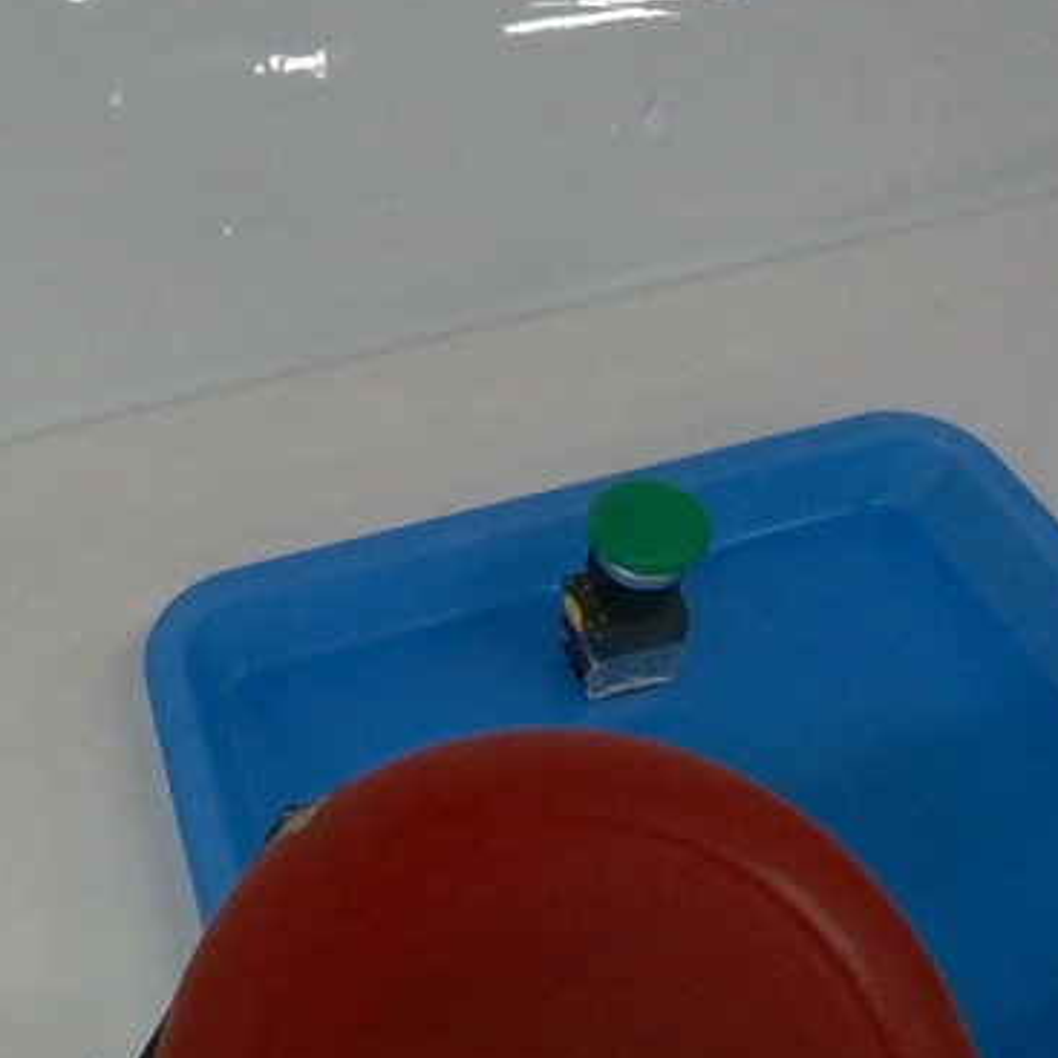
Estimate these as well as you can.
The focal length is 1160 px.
### Turning the photo upside down by spinning it 180 degrees, on which side would the shallow blue tray @ column 918, row 661 appear, left or right?
left

### What sign is the shallow blue tray @ column 918, row 661's horizontal offset from centre if rightward counts as positive, negative or positive?
positive

